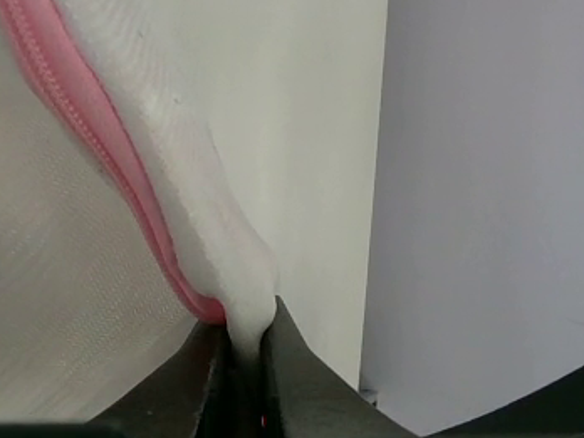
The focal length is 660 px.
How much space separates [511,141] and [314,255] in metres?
0.309

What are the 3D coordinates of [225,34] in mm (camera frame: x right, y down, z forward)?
(-43, -118, 420)

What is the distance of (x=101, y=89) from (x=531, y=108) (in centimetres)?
71.2

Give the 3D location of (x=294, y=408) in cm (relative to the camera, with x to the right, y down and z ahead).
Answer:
(0.0, 2.4, 8.4)

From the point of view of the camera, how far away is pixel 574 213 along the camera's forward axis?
2.407 ft

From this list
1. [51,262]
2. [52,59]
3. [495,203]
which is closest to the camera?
[52,59]

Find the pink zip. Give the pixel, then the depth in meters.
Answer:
(47, 59), 0.118 meters

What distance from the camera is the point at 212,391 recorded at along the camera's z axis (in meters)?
0.091

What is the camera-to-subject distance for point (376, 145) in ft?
2.482

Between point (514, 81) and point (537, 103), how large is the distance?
37 mm

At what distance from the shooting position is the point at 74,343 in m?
0.173

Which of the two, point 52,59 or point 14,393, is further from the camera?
point 14,393

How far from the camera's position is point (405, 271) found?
0.805m

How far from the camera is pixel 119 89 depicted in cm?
11.9

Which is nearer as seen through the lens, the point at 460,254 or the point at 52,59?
the point at 52,59

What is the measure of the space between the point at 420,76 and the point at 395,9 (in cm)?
9.2

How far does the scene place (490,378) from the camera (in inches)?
30.05

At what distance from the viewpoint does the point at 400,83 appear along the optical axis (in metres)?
0.816
